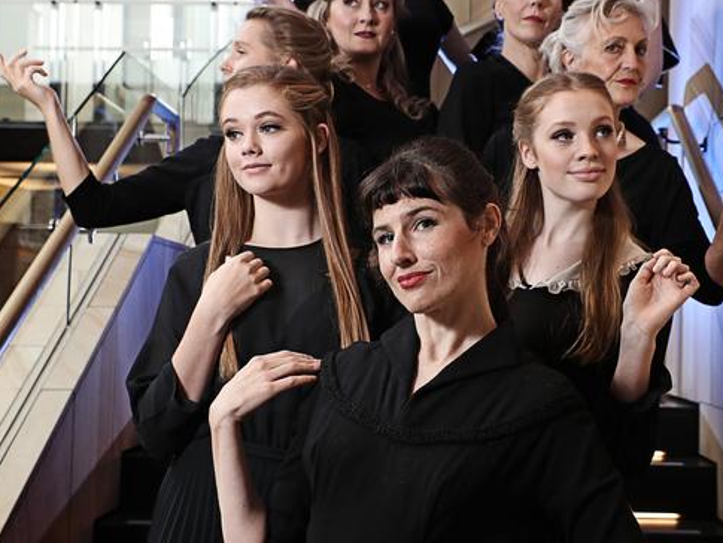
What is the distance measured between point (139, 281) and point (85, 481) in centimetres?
100

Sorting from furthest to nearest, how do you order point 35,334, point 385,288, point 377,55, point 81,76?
1. point 81,76
2. point 35,334
3. point 377,55
4. point 385,288

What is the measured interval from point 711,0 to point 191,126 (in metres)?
3.24

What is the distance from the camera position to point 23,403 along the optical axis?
396 centimetres

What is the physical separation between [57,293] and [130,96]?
74.8 inches

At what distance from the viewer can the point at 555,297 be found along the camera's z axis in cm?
216

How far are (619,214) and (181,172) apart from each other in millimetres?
1132

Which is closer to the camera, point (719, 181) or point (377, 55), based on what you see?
point (377, 55)

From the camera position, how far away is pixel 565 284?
7.08 feet

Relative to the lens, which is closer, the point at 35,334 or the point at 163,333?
the point at 163,333

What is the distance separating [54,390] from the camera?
13.3 feet

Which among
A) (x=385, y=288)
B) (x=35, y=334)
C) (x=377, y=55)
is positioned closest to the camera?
(x=385, y=288)

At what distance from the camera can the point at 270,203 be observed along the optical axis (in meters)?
2.20

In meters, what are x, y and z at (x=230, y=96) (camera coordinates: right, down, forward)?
(-0.24, -0.32, 2.21)

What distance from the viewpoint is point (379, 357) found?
177cm

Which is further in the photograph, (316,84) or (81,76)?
(81,76)

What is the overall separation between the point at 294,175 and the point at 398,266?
51 centimetres

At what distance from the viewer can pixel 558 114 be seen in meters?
2.22

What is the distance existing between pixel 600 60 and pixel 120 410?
2479mm

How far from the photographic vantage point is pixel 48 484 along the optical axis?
3831 millimetres

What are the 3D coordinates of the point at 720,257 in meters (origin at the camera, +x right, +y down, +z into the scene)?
(0.86, -0.03, 2.91)

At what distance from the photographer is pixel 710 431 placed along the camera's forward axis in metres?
4.54

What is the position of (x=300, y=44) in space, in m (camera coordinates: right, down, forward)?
(-0.13, -0.50, 2.67)
